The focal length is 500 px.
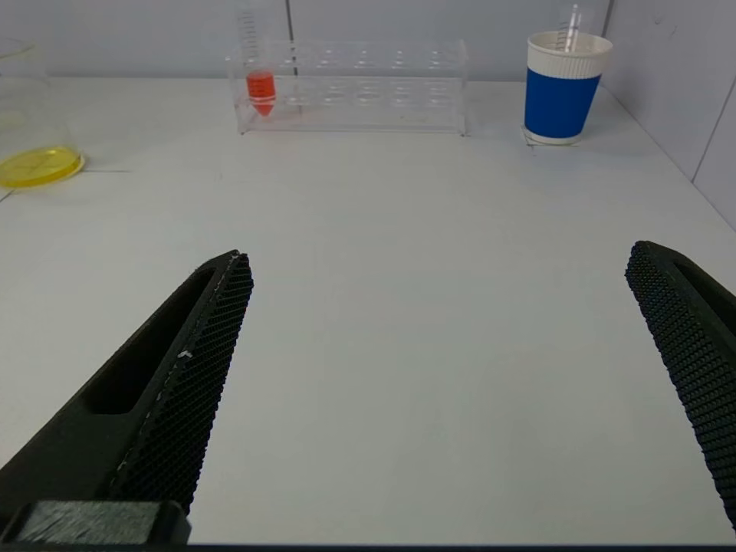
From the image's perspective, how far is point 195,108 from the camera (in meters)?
0.59

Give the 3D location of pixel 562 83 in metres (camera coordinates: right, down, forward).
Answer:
(0.178, -0.177, 0.448)

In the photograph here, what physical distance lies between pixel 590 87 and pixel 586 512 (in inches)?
15.33

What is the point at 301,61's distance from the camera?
666mm

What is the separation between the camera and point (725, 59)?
15.00 inches

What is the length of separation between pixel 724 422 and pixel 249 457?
0.670 feet

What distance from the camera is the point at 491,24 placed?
621 mm

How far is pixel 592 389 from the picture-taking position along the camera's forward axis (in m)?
0.26

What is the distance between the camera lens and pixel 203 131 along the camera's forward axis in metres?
0.54

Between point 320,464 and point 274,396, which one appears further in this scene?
point 274,396

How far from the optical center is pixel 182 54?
670 millimetres

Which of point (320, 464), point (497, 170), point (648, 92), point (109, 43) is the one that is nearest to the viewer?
point (320, 464)

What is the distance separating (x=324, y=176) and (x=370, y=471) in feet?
0.94

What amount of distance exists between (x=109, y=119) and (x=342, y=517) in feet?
1.74

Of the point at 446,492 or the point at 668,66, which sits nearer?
the point at 446,492

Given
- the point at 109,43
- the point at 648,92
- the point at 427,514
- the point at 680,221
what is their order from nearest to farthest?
the point at 427,514 → the point at 680,221 → the point at 648,92 → the point at 109,43

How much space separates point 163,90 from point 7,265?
1.188 ft

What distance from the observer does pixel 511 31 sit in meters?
0.62

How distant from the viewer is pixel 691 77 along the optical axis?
430 mm

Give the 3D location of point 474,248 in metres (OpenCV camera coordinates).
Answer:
(0.078, -0.020, 0.361)

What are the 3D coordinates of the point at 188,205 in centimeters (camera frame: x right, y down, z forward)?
(-14.6, -5.7, 42.0)

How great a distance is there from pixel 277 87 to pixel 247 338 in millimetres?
334

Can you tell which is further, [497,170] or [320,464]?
[497,170]
